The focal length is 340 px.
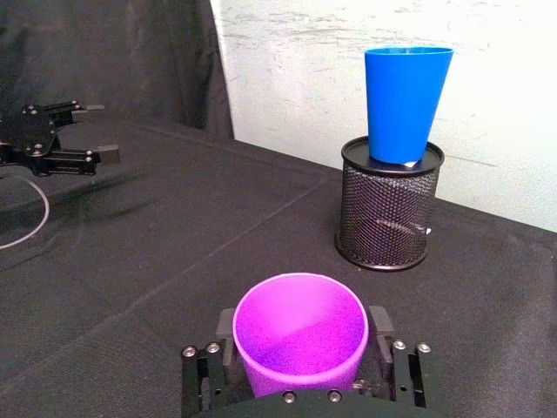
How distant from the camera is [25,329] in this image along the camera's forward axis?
26.7 centimetres

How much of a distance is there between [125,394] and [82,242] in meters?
0.208

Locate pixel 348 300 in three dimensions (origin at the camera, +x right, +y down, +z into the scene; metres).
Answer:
(0.035, 0.046, 0.172)

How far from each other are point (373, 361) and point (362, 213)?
11.8 cm

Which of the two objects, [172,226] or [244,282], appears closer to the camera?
[244,282]

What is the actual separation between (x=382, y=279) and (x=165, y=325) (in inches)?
7.26

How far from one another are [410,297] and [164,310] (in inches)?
7.91

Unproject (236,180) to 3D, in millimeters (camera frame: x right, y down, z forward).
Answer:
(-59, -41, 487)

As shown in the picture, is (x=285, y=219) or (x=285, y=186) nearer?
(x=285, y=219)

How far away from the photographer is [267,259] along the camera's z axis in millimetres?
332

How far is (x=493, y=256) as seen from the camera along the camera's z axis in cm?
32.0

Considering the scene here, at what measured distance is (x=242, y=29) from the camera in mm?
892

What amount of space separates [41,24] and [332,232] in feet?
2.461

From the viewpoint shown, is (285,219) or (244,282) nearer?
(244,282)

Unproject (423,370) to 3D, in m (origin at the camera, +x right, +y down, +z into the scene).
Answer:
(0.054, 0.060, 0.126)

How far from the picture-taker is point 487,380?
215 millimetres

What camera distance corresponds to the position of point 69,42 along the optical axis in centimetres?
72.7

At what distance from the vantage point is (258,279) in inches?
12.11

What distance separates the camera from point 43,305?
290mm

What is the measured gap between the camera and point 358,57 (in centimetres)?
70.0

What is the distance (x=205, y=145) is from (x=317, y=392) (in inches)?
22.14

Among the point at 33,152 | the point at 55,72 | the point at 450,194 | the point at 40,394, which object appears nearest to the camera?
the point at 40,394

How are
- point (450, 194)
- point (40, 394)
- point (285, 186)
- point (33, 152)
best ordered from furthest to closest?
point (450, 194) > point (285, 186) > point (33, 152) > point (40, 394)
